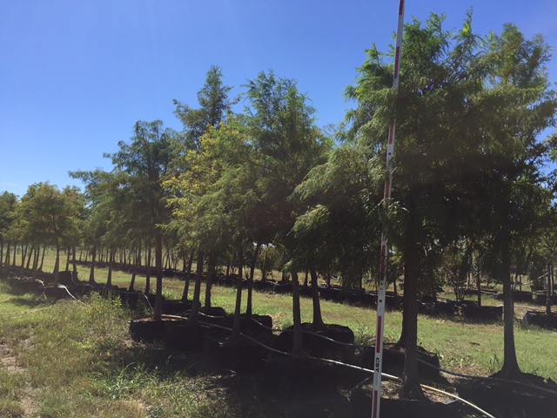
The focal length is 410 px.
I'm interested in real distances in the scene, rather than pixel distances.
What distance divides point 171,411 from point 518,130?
621 cm

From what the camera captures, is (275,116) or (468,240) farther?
(275,116)

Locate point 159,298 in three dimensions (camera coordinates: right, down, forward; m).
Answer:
(-3.07, 2.30, 10.68)

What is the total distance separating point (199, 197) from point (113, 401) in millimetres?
3551

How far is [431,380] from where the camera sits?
262 inches

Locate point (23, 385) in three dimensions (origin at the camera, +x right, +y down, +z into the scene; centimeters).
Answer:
(-412, 284, 667)

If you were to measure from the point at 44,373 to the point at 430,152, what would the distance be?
719 centimetres

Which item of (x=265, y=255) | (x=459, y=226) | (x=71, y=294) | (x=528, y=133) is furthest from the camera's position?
(x=71, y=294)

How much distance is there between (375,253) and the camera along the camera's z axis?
190 inches

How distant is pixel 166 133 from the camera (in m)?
10.9

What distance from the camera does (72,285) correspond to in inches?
803

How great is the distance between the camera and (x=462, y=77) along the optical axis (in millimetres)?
4539

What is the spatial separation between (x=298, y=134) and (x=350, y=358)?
4.26 m

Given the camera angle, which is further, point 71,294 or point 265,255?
point 71,294

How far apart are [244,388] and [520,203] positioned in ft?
16.4

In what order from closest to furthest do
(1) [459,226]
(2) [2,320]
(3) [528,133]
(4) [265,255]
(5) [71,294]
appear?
(1) [459,226] → (3) [528,133] → (4) [265,255] → (2) [2,320] → (5) [71,294]

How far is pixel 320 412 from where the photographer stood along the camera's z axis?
5793 mm

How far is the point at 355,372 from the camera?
7.23 m

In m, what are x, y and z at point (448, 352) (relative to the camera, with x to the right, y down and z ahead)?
(3.83, 3.22, 9.31)

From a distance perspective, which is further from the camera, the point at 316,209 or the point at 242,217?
the point at 242,217

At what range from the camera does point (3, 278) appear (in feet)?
88.7

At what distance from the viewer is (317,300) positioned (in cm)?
906

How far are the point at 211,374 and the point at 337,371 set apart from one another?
2437 mm
